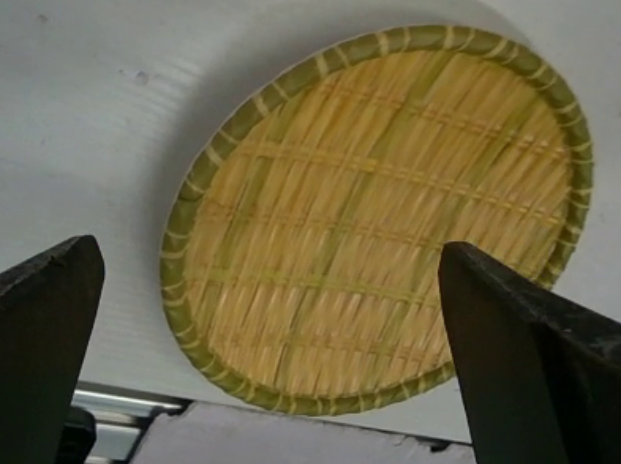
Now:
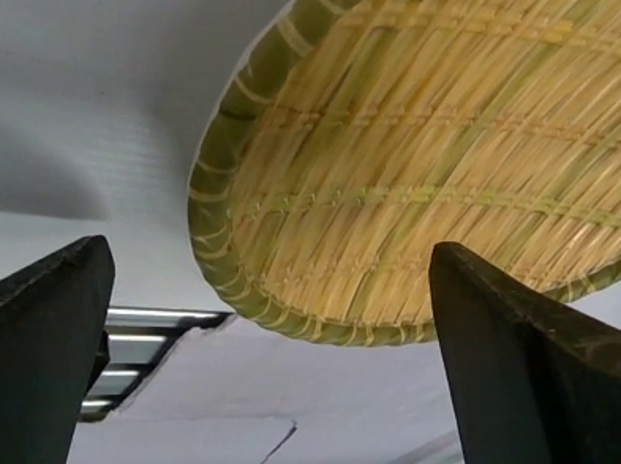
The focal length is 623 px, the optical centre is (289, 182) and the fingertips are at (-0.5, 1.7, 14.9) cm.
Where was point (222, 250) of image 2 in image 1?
[180, 299]
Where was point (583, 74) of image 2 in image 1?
[397, 194]
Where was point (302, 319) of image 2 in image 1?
[239, 380]
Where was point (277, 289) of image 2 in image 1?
[219, 348]
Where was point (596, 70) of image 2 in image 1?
[404, 191]
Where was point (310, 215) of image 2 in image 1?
[237, 288]
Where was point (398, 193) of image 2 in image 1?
[297, 278]
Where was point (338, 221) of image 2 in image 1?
[258, 297]
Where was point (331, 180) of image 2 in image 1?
[248, 262]
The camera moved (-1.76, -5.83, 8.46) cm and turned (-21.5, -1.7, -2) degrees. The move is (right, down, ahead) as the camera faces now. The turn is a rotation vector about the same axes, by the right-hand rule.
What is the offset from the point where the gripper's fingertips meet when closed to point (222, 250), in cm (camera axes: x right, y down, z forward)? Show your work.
In image 1: (180, 299)
Lens distortion: small
With the camera's turn undone = (180, 299) rotated by (21.5, 1.7, 2) degrees = (199, 59)
Disparity in y = 59 - 250 = -191 px
Pixels from centre = 59 - 182 = -123 px
Depth = (focal length * move down - pixels from centre * move ahead) / disparity = (623 * (-5.83) - (-123) * 8.46) / (-191) = (-3632.09 - (-1040.58)) / (-191) = -2591.51 / (-191) = 13.6 cm
Right of the camera = (x - centre x) * depth / focal length = (222 - 289) * 13.6 / 623 = -1.5 cm
Down from the camera = (y - centre y) * depth / focal length = (250 - 182) * 13.6 / 623 = 1.5 cm
From the fingertips = (right, down, depth) - fingertips = (-1.5, 1.5, 13.6) - (-0.5, 1.7, 14.9) = (-1.0, -0.2, -1.3) cm
Would the fingertips close on that exact spot? maybe
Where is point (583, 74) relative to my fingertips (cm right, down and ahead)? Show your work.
In image 1: (397, 194)
Lens distortion: small
With the camera's turn undone = (397, 194) rotated by (21.5, 1.7, 2) degrees = (428, -46)
Disparity in x = 428 - 583 = -155 px
Pixels from centre = 428 - 289 = 139 px
Depth = (focal length * move right - pixels from centre * move ahead) / disparity = (623 * (-1.76) - 139 * 8.46) / (-155) = (-1096.48 - 1175.94) / (-155) = -2272.42 / (-155) = 14.7 cm
Right of the camera = (x - centre x) * depth / focal length = (583 - 289) * 14.7 / 623 = 6.9 cm
Down from the camera = (y - centre y) * depth / focal length = (74 - 182) * 14.7 / 623 = -2.5 cm
From the fingertips = (right, down, depth) - fingertips = (6.9, -2.5, 14.7) - (-0.5, 1.7, 14.9) = (7.4, -4.2, -0.2) cm
Would the fingertips close on that exact spot? no
